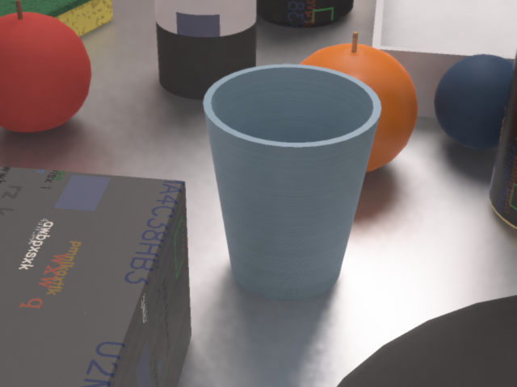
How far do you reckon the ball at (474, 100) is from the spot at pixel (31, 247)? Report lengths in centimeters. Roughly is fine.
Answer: Somewhere around 25 centimeters.
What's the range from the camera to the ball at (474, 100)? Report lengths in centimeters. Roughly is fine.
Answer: About 44 centimeters from the camera.
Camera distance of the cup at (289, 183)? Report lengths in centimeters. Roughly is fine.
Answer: Roughly 32 centimeters.
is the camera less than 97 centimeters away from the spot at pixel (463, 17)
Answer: yes
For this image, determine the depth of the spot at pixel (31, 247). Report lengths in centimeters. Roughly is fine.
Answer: It's about 27 centimeters away.
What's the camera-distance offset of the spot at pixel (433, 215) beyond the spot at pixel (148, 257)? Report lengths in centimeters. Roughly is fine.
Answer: 15 centimeters behind.
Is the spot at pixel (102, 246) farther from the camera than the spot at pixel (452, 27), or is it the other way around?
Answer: Farther: the spot at pixel (452, 27)
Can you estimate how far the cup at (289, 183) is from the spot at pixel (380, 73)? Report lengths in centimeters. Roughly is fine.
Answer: Looks like 12 centimeters.
